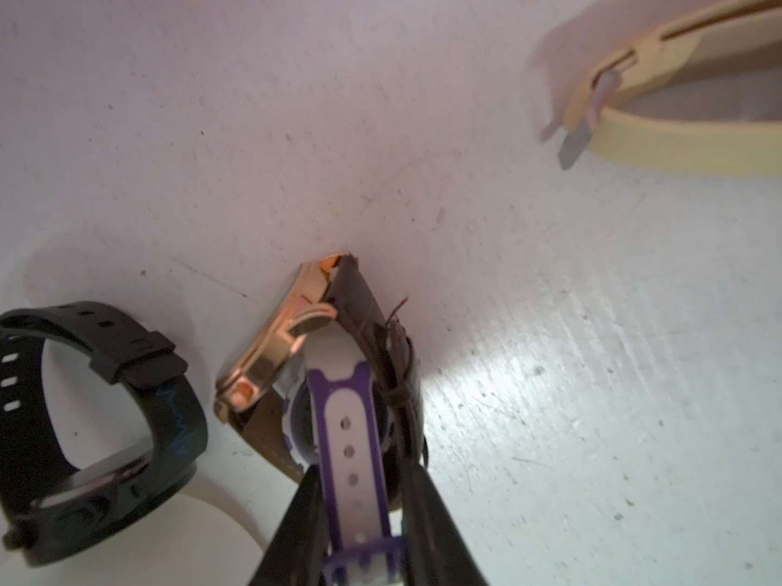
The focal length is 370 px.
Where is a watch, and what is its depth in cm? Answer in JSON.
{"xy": [64, 507], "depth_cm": 9.4}
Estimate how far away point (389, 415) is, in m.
0.092
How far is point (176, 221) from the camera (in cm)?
10.9
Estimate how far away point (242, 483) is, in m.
0.135
